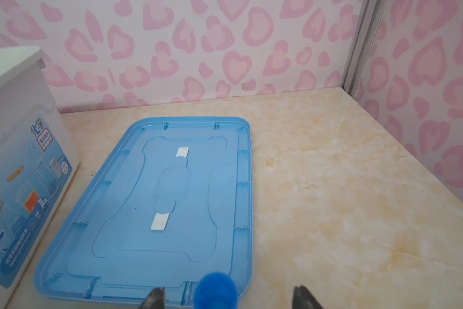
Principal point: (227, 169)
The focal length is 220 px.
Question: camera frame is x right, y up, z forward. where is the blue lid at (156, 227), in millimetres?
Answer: (-92, -64, 285)

